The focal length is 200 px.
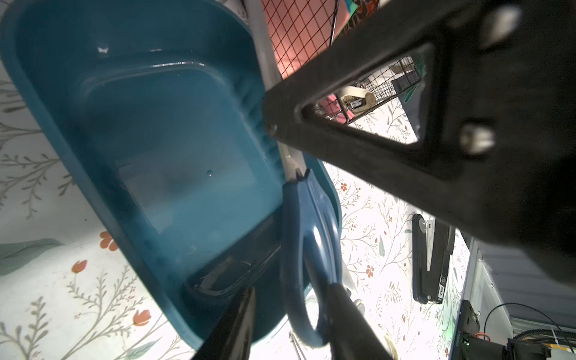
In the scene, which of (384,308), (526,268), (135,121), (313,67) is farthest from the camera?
(526,268)

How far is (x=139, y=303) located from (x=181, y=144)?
12.5 cm

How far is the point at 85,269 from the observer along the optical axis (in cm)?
14.0

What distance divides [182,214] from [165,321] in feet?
0.257

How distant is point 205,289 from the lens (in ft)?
0.572

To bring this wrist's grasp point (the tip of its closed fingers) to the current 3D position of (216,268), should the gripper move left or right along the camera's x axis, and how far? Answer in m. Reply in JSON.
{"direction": "left", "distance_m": 0.065}

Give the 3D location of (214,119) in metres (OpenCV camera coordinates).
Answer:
(-0.078, -0.059, 0.213)

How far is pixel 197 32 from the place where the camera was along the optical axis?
0.189m

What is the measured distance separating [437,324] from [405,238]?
6.33 inches

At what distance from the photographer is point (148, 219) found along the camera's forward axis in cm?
16.3

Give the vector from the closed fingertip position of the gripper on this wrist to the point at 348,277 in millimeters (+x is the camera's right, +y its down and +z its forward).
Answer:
(81, 73, 176)

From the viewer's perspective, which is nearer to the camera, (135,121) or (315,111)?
(315,111)

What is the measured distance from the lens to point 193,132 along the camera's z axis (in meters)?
0.198

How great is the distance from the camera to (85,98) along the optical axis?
6.19 inches

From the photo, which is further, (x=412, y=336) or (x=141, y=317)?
(x=412, y=336)

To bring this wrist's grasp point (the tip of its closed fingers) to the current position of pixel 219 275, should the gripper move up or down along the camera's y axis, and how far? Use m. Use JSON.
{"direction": "down", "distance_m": 0.031}

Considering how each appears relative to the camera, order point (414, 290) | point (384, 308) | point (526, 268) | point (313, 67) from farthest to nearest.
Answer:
point (526, 268) > point (414, 290) > point (384, 308) > point (313, 67)

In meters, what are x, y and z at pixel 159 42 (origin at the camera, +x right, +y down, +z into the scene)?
(-0.114, -0.114, 0.180)

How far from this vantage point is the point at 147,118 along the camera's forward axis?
0.178 meters

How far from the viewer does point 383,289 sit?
1.025 ft

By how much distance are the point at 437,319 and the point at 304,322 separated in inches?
17.72

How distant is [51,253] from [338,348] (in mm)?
185

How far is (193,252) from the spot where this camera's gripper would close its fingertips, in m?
0.115

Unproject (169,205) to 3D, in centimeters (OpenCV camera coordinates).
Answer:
(-10.2, 2.1, 17.4)

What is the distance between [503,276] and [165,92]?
89.0 cm

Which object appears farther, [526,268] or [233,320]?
[526,268]

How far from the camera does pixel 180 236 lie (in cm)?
17.3
